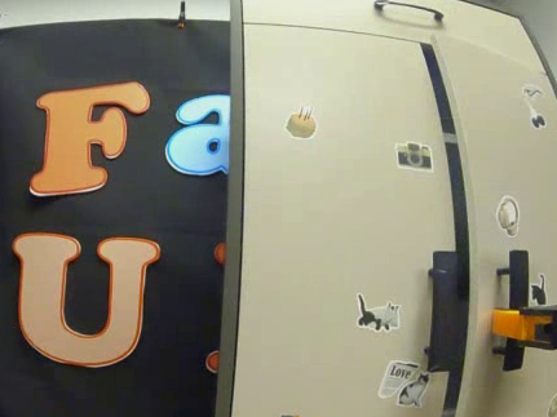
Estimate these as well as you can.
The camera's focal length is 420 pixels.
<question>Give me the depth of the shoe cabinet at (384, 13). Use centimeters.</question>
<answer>57.3</answer>
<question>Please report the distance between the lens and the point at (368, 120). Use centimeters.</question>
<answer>50.4</answer>
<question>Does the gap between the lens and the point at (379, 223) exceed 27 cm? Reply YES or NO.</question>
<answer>YES</answer>
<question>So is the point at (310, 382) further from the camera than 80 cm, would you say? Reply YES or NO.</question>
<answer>NO</answer>
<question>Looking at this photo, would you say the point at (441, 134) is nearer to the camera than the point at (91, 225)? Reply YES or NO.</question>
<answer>YES</answer>
